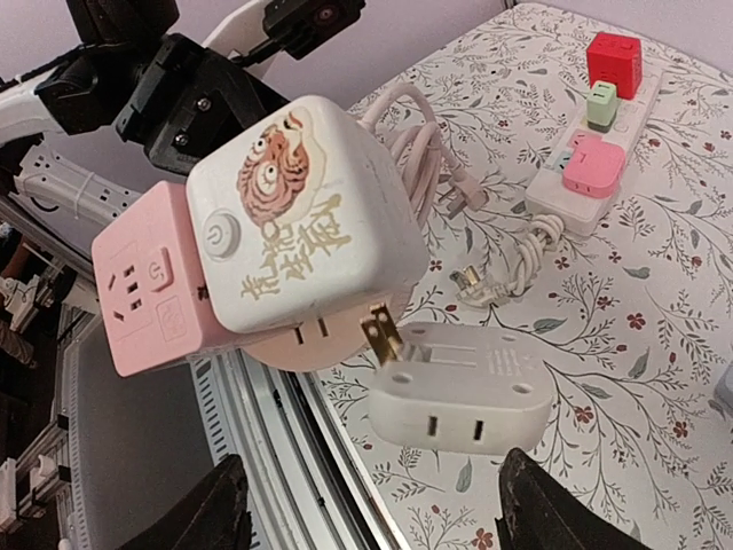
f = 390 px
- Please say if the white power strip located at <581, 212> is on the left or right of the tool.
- Right
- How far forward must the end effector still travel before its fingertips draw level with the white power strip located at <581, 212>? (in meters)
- 0.26 m
